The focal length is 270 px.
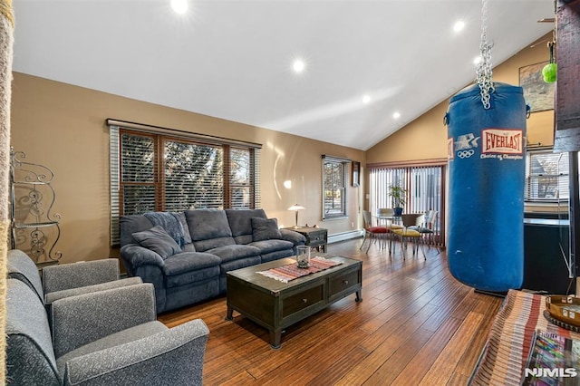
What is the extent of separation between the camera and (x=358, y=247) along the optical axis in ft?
19.3

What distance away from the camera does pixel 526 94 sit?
17.0 ft

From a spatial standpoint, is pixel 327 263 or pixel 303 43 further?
pixel 303 43

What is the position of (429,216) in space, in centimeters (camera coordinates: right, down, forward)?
(295, 49, 564)

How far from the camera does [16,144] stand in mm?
2738

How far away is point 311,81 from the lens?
4.20m

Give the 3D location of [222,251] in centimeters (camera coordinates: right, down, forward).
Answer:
(-84, 73, 331)

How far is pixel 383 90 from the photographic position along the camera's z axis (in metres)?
5.04

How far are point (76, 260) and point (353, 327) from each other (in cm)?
313

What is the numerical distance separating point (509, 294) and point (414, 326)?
3.80 ft

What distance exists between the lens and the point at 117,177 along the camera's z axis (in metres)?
3.32

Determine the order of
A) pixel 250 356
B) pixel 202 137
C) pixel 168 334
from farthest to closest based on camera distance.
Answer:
pixel 202 137 > pixel 250 356 > pixel 168 334

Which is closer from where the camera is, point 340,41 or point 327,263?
point 327,263

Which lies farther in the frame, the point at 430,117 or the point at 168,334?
the point at 430,117

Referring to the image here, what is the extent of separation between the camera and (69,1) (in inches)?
91.0

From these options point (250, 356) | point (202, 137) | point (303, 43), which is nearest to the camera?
point (250, 356)

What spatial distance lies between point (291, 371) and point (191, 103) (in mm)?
3540

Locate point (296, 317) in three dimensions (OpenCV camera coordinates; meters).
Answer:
(0.06, 1.08, 2.31)

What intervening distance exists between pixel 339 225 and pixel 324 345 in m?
4.65

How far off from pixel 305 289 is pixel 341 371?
2.25 feet

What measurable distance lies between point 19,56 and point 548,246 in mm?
5940

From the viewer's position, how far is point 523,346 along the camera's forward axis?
1.06m

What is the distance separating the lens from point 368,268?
4.30 meters
